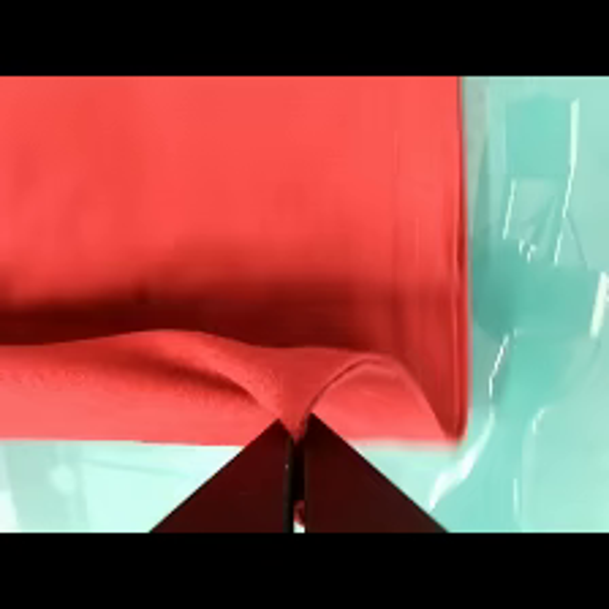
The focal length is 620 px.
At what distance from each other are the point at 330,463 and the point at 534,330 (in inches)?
5.08

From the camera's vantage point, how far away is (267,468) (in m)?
0.128

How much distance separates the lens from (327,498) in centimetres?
12.3

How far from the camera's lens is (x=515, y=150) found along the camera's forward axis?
215 millimetres

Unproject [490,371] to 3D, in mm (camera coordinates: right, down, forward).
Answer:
(85, 12, 233)

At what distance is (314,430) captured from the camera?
153 mm

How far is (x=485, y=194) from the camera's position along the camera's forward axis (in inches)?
8.50

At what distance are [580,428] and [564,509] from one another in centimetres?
3.9

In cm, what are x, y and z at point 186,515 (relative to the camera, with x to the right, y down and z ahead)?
(-1.3, 3.1, 10.8)

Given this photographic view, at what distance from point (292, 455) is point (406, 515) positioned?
0.109 ft

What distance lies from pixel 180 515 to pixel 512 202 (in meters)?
0.167

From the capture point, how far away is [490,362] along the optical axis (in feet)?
0.759

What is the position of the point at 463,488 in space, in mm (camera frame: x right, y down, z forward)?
(80, 60, 251)

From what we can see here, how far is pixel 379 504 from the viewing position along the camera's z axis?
0.378 feet

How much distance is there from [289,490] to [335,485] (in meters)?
0.011

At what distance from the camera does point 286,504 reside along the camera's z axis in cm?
11.6

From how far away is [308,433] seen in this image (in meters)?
0.151
